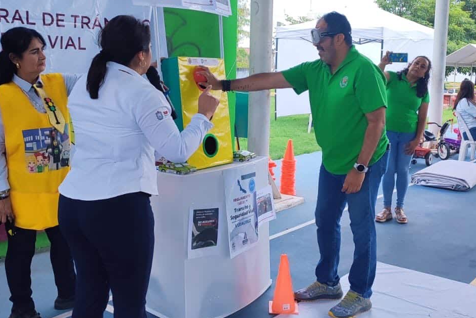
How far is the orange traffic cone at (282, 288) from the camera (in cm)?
336.1
